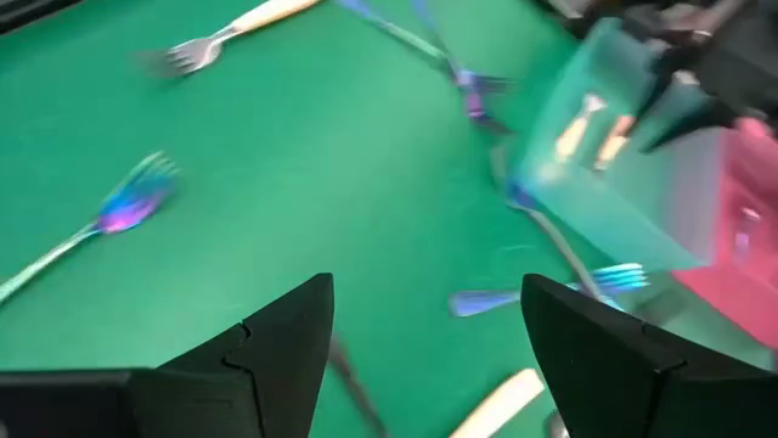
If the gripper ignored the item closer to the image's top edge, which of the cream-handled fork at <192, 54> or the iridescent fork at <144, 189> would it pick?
the iridescent fork
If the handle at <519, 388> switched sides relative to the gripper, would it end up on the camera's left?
yes
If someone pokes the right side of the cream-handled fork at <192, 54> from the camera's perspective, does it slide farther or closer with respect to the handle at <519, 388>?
farther
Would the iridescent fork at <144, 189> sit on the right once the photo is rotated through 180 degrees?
yes
